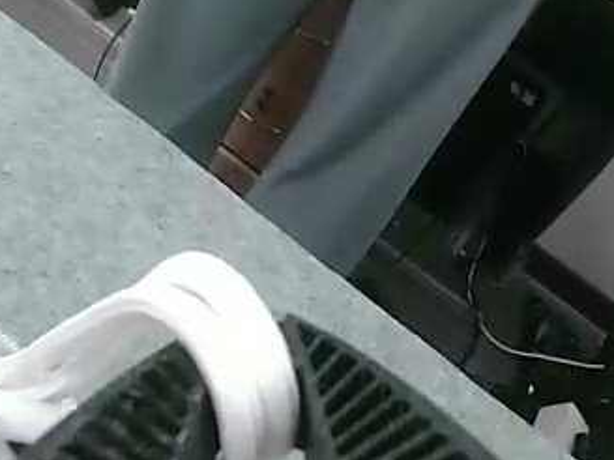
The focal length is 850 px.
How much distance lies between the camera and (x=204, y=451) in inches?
4.46

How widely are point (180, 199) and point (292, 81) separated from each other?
66.1 cm

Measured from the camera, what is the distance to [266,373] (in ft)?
0.40

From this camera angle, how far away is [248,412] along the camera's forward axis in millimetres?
116

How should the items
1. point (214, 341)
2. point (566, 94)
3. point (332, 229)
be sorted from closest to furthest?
point (214, 341) → point (332, 229) → point (566, 94)

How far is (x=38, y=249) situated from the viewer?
50.4 cm

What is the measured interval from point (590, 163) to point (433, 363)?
3.669ft

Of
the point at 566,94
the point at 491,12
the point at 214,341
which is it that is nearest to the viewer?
the point at 214,341

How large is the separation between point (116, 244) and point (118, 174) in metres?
0.06

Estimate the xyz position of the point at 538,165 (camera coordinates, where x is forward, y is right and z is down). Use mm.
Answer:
(1627, 445, -124)

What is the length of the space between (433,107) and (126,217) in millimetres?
514

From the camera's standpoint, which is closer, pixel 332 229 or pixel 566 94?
pixel 332 229

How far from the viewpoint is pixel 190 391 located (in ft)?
0.38

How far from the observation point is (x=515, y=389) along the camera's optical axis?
5.053 ft

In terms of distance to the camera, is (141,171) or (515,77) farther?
(515,77)

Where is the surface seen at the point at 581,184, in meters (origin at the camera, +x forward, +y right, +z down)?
(1.614, 0.523, -0.088)

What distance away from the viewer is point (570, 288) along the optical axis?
69.89 inches

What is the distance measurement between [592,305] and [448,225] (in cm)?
33.9

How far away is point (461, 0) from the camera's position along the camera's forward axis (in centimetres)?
86.8

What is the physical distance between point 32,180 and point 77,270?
71 millimetres

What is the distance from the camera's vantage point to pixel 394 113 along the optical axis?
975 mm

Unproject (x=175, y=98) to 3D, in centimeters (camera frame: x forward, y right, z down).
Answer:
(102.8, -16.0, -16.0)

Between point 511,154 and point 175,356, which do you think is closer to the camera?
point 175,356
